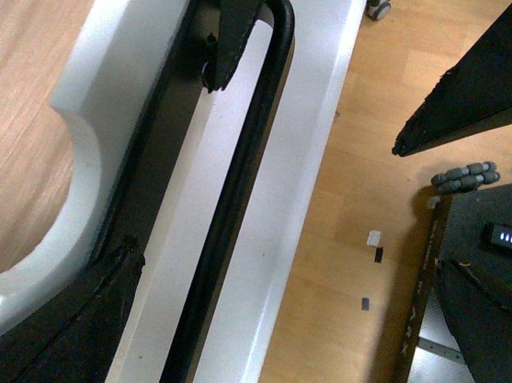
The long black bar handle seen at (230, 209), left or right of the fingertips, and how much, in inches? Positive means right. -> -0.6
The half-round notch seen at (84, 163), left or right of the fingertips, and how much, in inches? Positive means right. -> -2.0
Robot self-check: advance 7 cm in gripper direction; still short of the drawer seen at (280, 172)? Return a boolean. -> True
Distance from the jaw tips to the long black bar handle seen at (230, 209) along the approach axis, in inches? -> 0.3
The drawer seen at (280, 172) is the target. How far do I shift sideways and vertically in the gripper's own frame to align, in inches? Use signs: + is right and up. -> (0.6, -2.8)
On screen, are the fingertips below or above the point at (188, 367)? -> Above
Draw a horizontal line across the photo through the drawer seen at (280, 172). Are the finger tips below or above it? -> Below
